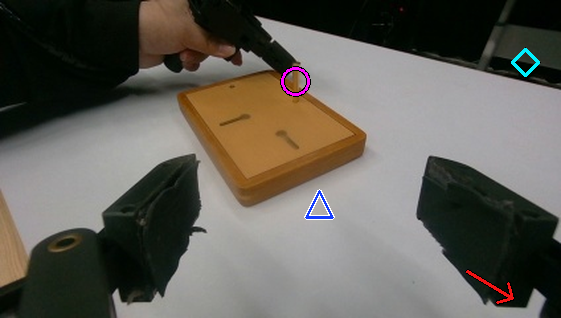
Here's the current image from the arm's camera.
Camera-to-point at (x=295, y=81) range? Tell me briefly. About 29.3 cm.
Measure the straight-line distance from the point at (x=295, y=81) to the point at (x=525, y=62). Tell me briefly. Somewhere around 169.4 cm.
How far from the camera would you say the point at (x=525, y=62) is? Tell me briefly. The depth is 141.7 cm.
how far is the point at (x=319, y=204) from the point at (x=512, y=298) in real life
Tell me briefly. ~14.9 cm
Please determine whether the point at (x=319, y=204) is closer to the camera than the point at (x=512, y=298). No
